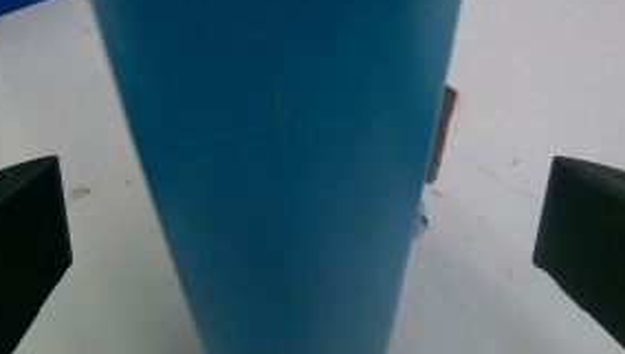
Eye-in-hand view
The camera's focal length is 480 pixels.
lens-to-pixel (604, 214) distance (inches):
3.4
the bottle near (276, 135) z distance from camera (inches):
2.0
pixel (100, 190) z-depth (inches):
7.9
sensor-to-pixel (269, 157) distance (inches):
2.1
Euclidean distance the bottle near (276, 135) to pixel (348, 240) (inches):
0.8
